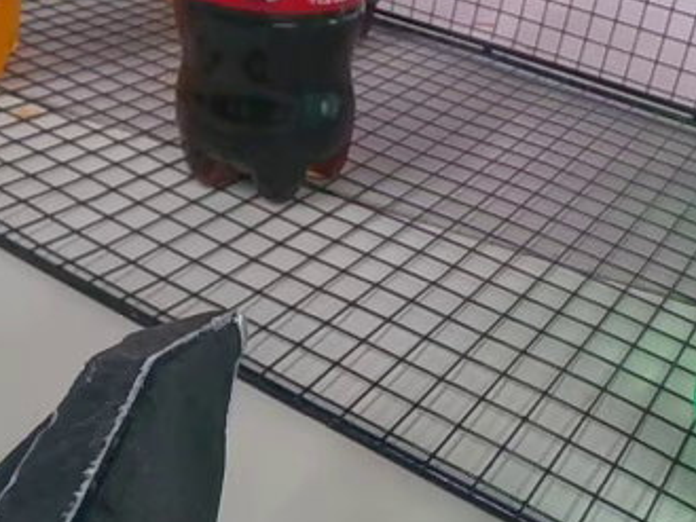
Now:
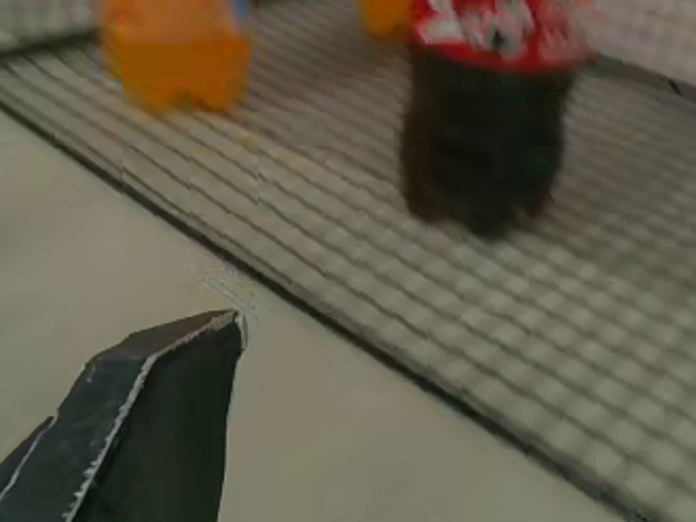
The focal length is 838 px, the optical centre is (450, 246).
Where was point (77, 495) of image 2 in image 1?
on the gripper
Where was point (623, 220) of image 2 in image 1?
[427, 177]
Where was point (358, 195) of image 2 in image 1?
[142, 163]
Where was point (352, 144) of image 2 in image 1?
[139, 113]
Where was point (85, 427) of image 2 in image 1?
on the gripper
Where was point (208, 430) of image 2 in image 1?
on the gripper
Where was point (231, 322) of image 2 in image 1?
on the gripper
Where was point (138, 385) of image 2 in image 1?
on the gripper
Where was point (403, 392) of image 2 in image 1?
hidden
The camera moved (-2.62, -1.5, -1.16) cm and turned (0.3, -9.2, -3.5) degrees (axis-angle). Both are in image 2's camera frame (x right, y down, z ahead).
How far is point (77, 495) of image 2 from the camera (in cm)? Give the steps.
Match in image 1: it moves with the camera, so can't triangulate
Depth ≈ 6.2 cm
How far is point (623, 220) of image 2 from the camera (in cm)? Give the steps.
Match in image 1: (427, 177)
Lens distortion: small
With the camera's turn undone = (427, 177) rotated by (-0.3, 9.2, 3.5) degrees = (566, 184)
Disparity in x = 566 − 623 = -57 px
Pixels from centre = 566 − 450 = 116 px
Depth = (focal length × move right − pixels from centre × move ahead) ÷ disparity = (838 × (-2.62) − 116 × (-1.16)) ÷ (-57) = (-2195.56 − (-134.56)) ÷ (-57) = -2061 ÷ (-57) = 36.2 cm
